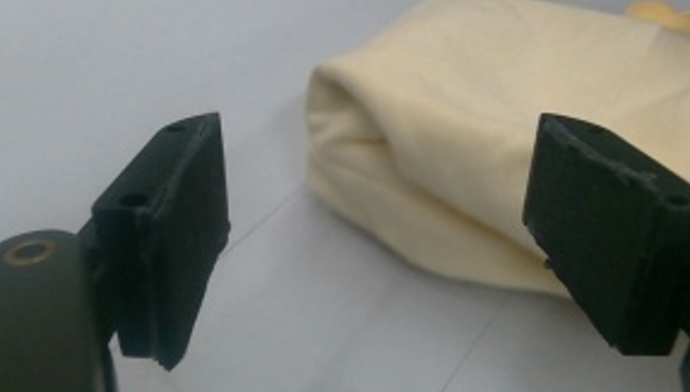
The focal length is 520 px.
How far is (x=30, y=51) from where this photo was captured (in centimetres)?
25.3

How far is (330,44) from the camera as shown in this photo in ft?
0.912

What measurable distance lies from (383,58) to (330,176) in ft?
0.158

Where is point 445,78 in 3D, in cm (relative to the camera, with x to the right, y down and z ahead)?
(3.5, -4.0, 18.0)

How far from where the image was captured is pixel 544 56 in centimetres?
20.8

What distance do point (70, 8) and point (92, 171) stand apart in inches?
4.50

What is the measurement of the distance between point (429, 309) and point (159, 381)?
9.7cm

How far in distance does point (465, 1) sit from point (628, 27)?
6.8 centimetres

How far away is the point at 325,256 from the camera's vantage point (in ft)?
0.665

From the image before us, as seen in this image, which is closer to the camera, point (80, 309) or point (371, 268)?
point (80, 309)

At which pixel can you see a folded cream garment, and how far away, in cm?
[486,104], 17.7 cm

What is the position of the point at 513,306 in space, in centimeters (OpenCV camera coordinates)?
(6.4, 4.2, 19.8)

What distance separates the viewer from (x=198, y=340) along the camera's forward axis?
179 mm

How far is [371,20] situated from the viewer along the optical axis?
0.294 m

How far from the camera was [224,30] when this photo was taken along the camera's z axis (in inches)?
10.90

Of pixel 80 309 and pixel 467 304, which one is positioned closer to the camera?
pixel 80 309

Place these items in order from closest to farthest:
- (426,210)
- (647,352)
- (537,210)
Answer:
(647,352) → (537,210) → (426,210)

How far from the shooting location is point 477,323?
0.193 m
